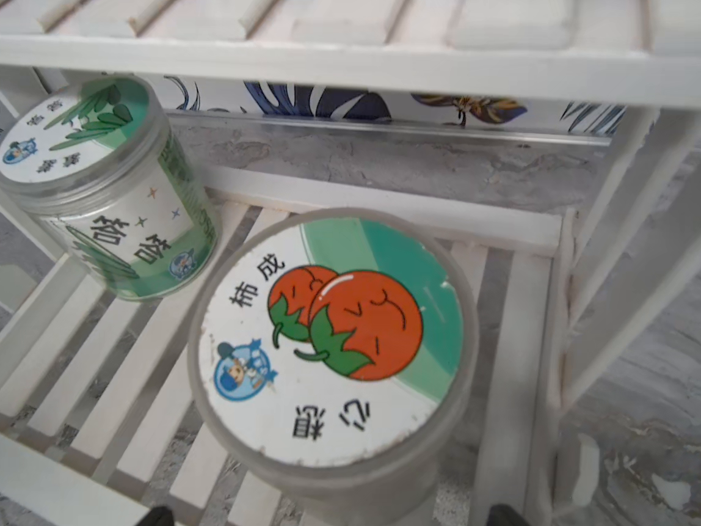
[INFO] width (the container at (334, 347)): 8.4 cm
